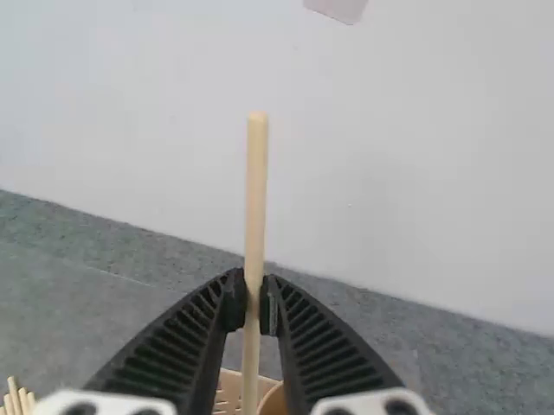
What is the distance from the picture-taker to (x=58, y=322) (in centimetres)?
43.5

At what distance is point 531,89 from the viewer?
38.2cm

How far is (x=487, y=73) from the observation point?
381mm

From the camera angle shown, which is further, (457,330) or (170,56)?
(457,330)

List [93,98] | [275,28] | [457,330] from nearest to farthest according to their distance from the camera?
[275,28], [93,98], [457,330]

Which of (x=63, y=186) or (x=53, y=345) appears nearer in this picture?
(x=53, y=345)

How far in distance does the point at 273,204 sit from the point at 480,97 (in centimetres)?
26.4

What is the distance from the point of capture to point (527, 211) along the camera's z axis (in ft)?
1.525

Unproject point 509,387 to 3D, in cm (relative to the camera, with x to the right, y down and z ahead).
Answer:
(27.9, 22.4, 48.5)

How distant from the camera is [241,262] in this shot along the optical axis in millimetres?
554

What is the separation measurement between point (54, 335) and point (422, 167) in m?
0.448

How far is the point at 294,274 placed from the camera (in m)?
0.559

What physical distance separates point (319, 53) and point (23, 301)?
1.401 ft

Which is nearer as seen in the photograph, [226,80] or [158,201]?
[226,80]

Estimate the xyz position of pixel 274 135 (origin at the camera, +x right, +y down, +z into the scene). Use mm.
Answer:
(-12, -84, 450)

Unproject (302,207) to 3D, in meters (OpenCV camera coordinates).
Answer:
(0.023, -0.001, 0.508)

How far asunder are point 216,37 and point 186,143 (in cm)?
13.2

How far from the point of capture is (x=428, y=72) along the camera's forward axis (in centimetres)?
38.8

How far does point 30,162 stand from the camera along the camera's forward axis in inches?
20.77

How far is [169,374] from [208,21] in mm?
378

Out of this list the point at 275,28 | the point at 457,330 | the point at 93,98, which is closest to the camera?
the point at 275,28

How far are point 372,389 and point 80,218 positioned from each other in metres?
0.571

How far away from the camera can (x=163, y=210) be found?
1.790 ft
